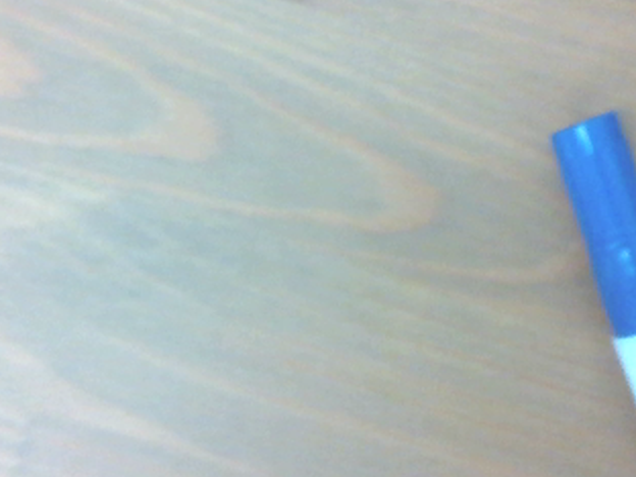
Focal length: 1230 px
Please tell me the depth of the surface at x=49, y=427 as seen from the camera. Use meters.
Roughly 0.25 meters from the viewpoint.
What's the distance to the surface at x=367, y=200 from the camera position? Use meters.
I'd estimate 0.24 meters.
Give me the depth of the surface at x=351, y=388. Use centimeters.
Its depth is about 25 centimeters.
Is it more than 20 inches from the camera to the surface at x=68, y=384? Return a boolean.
False
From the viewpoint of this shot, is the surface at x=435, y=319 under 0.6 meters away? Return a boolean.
True
